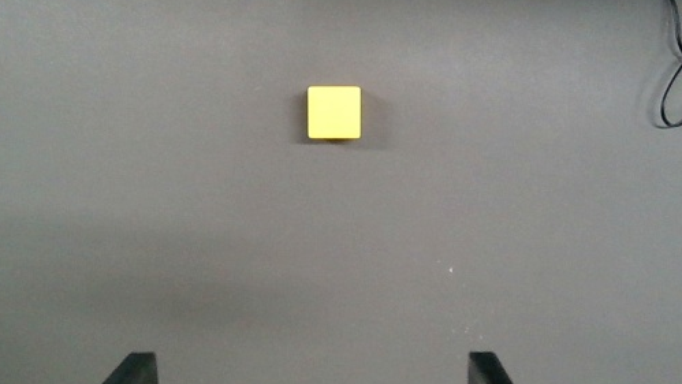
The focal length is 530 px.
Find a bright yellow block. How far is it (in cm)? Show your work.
Pixel: (335, 105)
Edges: (308, 112), (360, 112)
Apparent size = 360 - 308 = 52 px
True size ≈ 5.0 cm
Depth = focal length × true size / apparent size = 530 × 5.0 / 52 = 51.0 cm
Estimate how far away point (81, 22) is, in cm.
55.0
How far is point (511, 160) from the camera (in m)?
0.567
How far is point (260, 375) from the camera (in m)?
0.607
